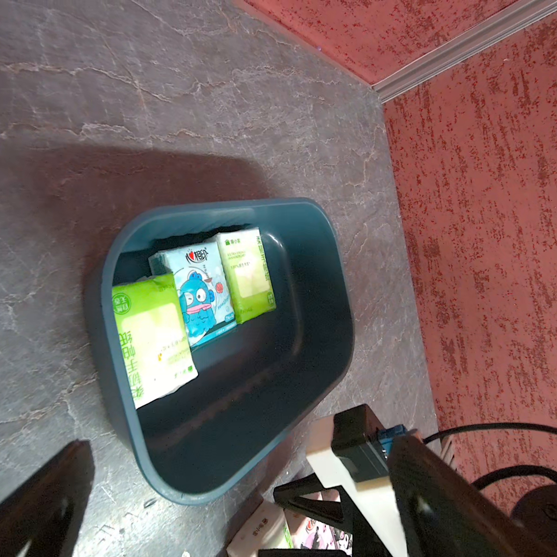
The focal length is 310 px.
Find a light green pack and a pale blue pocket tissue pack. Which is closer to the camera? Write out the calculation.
Light green pack: pixel (160, 368), depth ≈ 20.3 cm
Pale blue pocket tissue pack: pixel (194, 265), depth ≈ 23.4 cm
Depths: 20.3 < 23.4
Closer: light green pack
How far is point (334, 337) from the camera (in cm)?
33.4
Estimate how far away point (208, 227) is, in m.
0.256
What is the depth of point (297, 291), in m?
0.359
